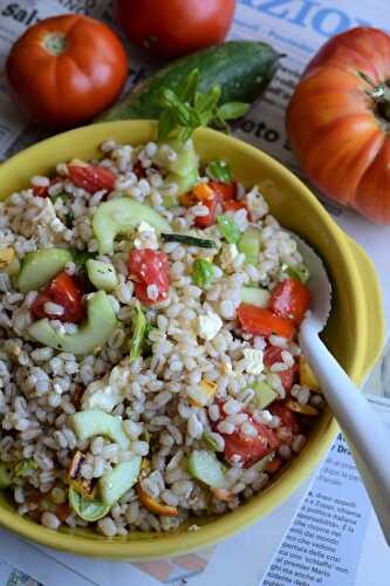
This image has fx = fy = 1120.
[request] Give me the width of the whole red tomato at 66,70, please. No need to be exact.
[reply] 7 centimetres
[request] Give me the width of the diced red tomato at 247,443, please. No need to be exact.
[reply] 2 centimetres
[request] In terms of depth, which comes first from the camera: the diced red tomato at 247,443 or the whole red tomato at 66,70?
[reply] the diced red tomato
[request] longest dimension the cucumber slice at 86,331
No need to be exact.
[reply] 4 centimetres
